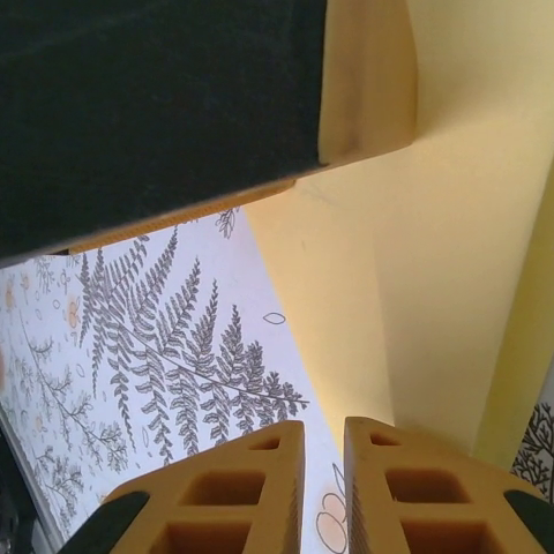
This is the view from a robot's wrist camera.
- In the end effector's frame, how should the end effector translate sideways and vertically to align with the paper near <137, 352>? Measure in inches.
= left 3.1 and down 1.6
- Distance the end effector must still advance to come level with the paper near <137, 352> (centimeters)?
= 8.9
